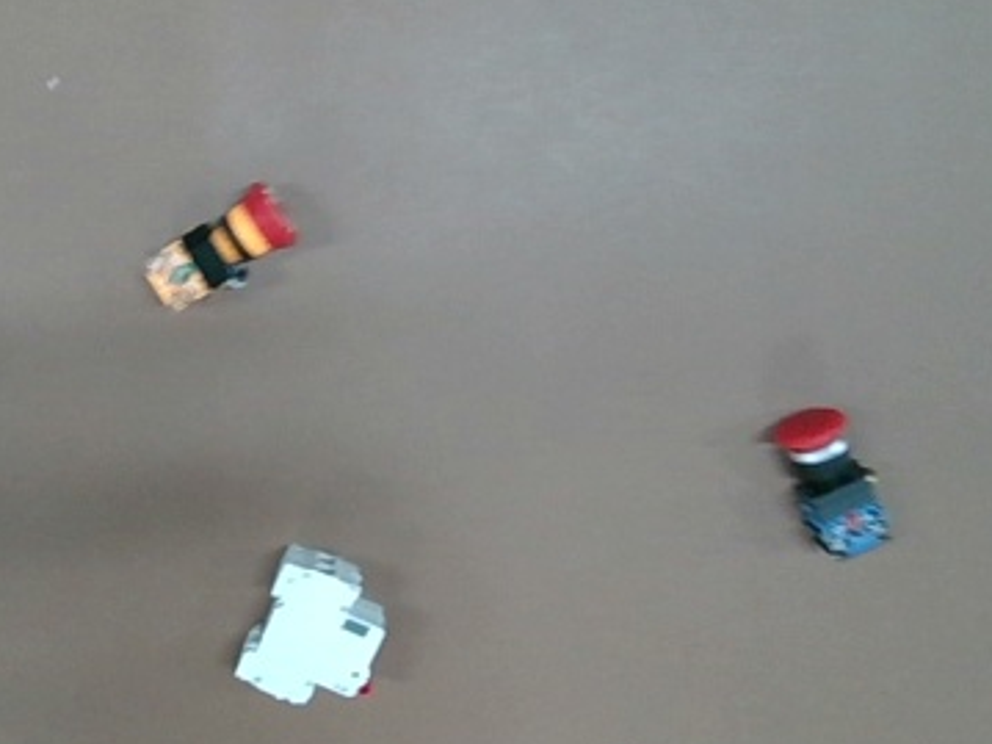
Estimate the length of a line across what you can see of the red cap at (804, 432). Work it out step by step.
Actual size ≈ 3.5 cm
Edges: (781, 444), (843, 413)
Size in the image = sqrt((843 - 781)^2 + (444 - 413)^2) = 69 px
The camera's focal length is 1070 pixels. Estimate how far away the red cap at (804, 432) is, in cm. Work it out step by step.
Depth = focal length * actual size / size in the image = 1070 * 3.5 / 69 = 54.3 cm
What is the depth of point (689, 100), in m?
0.565
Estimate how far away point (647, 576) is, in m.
0.613
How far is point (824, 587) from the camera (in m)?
0.611
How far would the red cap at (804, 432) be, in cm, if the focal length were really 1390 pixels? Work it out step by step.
Depth = focal length * actual size / size in the image = 1390 * 3.5 / 69 = 70.5 cm
